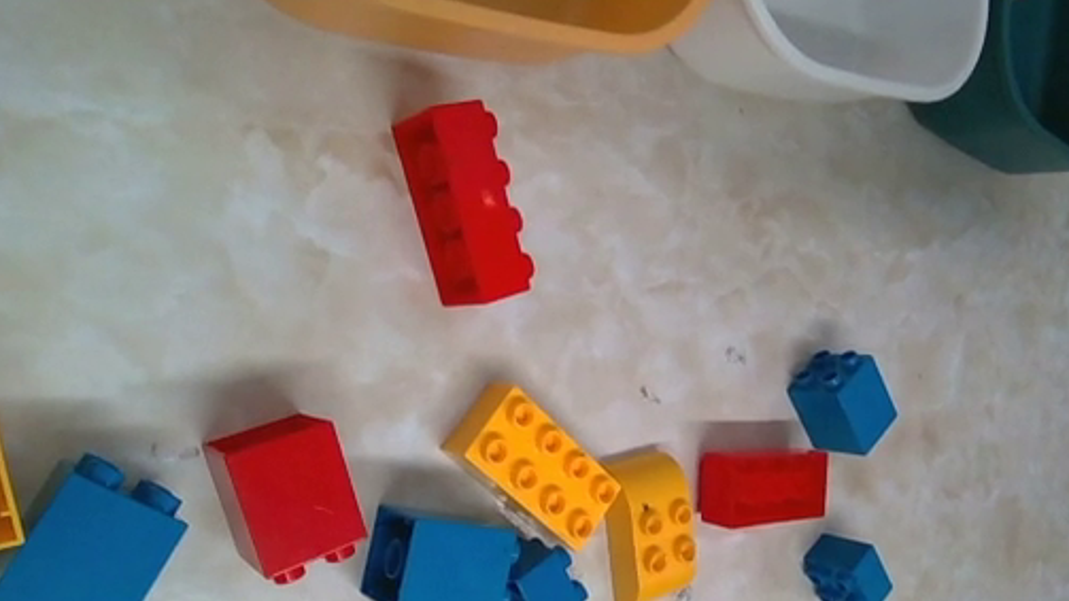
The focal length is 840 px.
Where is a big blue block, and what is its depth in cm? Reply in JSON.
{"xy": [73, 585], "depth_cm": 20.9}
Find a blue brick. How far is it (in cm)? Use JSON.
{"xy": [842, 568], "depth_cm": 41.1}
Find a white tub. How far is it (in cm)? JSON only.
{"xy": [857, 7], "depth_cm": 41.2}
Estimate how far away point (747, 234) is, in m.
0.387
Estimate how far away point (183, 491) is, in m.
0.252
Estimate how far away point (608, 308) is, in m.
0.342
